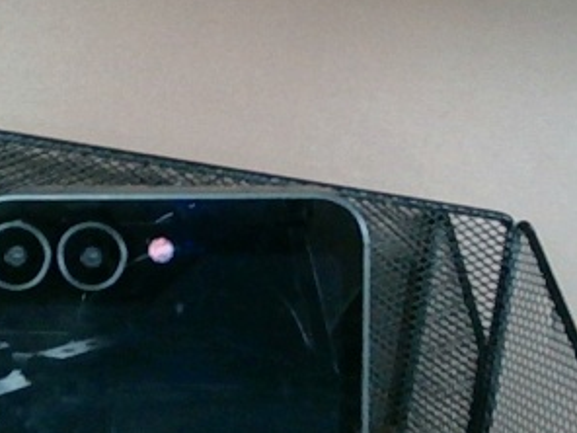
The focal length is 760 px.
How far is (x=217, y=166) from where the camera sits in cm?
30.3

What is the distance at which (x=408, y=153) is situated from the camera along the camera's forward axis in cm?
32.8

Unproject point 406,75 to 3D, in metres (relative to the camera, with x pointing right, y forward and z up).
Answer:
(0.050, 0.326, 0.061)

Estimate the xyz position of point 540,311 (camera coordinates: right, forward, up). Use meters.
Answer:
(0.078, 0.244, -0.029)

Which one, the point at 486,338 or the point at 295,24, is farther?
the point at 295,24

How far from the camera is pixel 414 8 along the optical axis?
325mm

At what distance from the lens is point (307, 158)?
0.317 m

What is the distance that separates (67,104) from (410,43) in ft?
0.481

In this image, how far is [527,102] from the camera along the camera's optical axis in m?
0.342

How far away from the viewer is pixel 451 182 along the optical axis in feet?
1.098

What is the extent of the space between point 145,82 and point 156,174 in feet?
0.121

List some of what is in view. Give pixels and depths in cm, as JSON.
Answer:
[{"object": "small squarish black phone", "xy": [168, 393], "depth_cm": 13.4}]

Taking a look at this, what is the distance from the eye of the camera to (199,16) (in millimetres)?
301

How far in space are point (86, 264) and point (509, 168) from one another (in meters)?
0.251

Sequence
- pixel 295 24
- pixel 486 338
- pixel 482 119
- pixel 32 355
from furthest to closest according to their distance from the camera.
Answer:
pixel 482 119 > pixel 295 24 > pixel 486 338 > pixel 32 355

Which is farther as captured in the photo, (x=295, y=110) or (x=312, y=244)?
(x=295, y=110)

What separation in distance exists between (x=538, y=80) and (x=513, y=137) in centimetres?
2.8

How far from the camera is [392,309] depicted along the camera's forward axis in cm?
33.1
